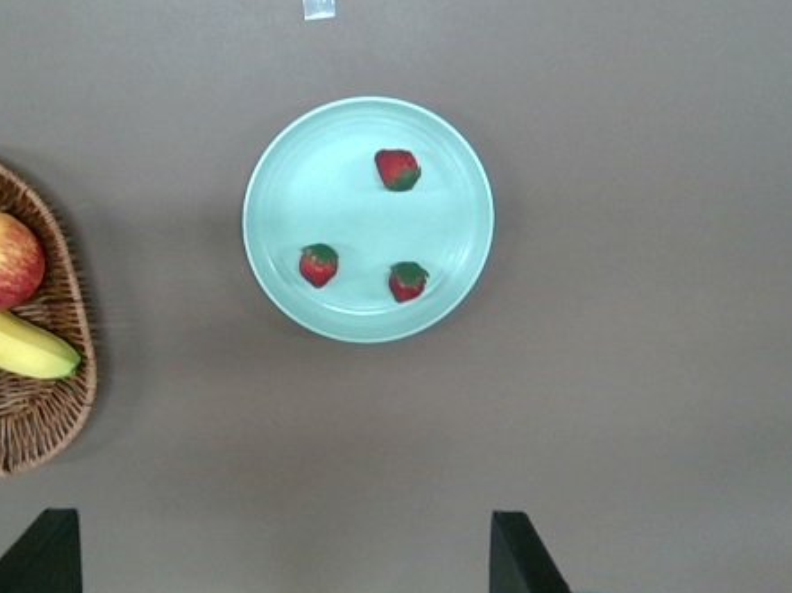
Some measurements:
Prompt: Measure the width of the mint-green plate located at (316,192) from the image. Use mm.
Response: 199 millimeters.

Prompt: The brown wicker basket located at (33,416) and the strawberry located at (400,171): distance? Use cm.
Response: 37.5 centimeters.

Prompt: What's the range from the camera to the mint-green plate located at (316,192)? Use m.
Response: 0.559 meters.

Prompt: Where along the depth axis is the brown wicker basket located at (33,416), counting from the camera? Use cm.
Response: 59.4 centimeters.

